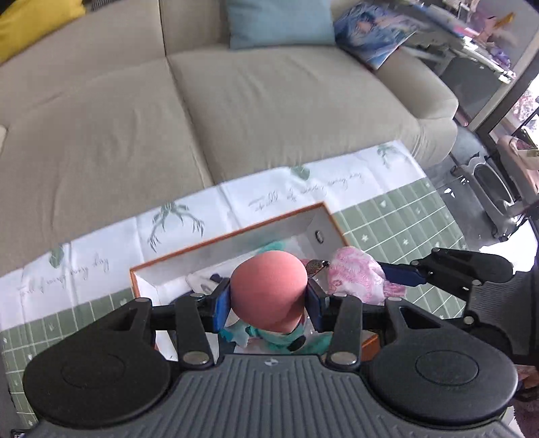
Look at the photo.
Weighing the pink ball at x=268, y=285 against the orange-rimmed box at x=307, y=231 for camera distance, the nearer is the pink ball.
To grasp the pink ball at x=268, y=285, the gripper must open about 4 centimeters.
